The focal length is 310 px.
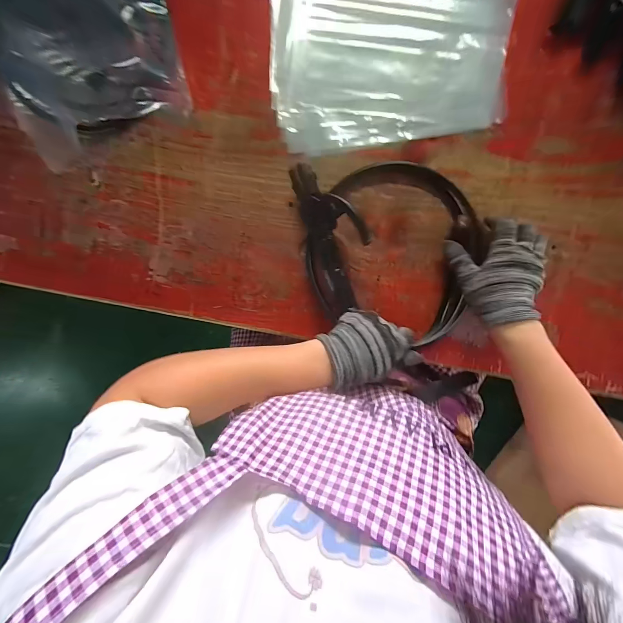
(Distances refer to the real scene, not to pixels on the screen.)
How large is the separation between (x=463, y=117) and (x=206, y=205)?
359mm

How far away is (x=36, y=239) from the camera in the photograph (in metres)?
0.468

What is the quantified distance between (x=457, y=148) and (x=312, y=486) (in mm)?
424

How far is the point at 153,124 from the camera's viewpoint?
0.421 metres

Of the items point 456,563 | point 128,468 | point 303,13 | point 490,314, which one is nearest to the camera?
point 456,563

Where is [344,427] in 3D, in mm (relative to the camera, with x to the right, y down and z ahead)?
(29, 101, 268)

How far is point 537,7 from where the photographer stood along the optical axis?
36.6cm

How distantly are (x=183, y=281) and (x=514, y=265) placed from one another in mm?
422

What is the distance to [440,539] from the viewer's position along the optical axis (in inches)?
8.00

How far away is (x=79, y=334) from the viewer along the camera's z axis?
1.377 meters

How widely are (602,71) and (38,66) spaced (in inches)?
27.31

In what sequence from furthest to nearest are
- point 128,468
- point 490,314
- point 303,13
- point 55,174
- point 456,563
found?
point 55,174 > point 303,13 > point 490,314 > point 128,468 > point 456,563

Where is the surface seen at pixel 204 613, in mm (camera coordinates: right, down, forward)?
(-56, 157, 160)

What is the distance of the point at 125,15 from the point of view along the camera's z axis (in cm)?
39.0

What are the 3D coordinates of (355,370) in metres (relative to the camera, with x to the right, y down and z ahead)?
(0.047, 0.064, 0.330)

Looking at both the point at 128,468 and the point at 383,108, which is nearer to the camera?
the point at 128,468

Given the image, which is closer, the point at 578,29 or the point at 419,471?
the point at 419,471

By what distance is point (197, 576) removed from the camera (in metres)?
0.172

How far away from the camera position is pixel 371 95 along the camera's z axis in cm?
39.8

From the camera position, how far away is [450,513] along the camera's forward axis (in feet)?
0.709

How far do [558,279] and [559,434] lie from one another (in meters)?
0.203

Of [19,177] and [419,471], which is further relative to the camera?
[19,177]

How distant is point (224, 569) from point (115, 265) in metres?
0.434
